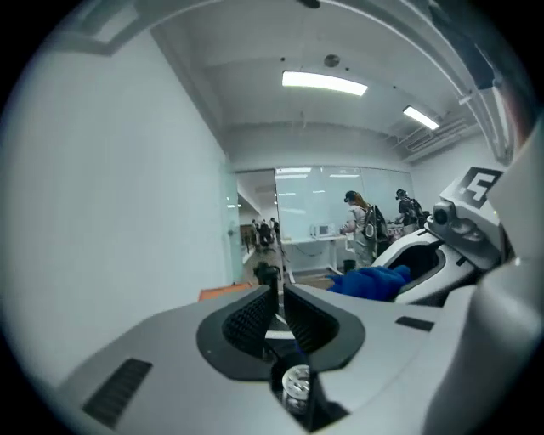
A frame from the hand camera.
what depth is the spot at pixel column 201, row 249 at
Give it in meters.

Relative to the camera, the spot at pixel column 201, row 249 sits at a depth of 1.31 metres.

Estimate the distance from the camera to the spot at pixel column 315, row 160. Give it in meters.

The picture puts the spot at pixel column 315, row 160 at a depth of 2.83 metres.

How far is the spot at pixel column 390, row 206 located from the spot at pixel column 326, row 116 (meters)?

The estimated distance from the spot at pixel column 326, row 116 to the spot at pixel column 390, row 206 is 2.90 metres.

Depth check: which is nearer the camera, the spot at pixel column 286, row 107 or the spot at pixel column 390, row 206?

Between the spot at pixel column 390, row 206 and the spot at pixel column 286, row 107, the nearer to the camera turns out to be the spot at pixel column 286, row 107.

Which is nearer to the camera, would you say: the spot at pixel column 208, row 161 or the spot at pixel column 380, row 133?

Between the spot at pixel column 208, row 161 and the spot at pixel column 380, row 133, the one that comes first in depth is the spot at pixel column 208, row 161.

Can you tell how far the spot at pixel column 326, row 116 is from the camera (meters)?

As far as I can tell, the spot at pixel column 326, row 116 is 2.41 metres from the camera.

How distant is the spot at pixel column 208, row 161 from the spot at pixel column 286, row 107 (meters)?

The spot at pixel column 286, row 107 and the spot at pixel column 208, row 161 sit about 2.03 metres from each other.

